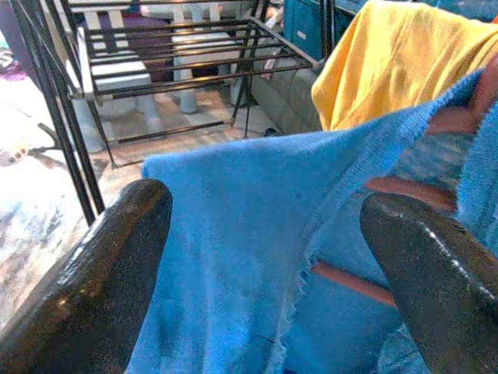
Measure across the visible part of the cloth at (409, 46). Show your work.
True span ≈ 18.6 cm
Edges: (316, 79), (480, 22)
Apparent span = sqrt((480 - 316)^2 + (79 - 22)^2) = 174 px
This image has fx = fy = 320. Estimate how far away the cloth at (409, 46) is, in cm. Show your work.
Depth = focal length * true span / apparent span = 320 * 18.6 / 174 = 34.2 cm
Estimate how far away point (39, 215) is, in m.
1.022
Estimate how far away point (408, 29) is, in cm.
30.4
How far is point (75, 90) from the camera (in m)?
0.582
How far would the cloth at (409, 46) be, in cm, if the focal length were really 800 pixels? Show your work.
Depth = focal length * true span / apparent span = 800 * 18.6 / 174 = 85.5 cm
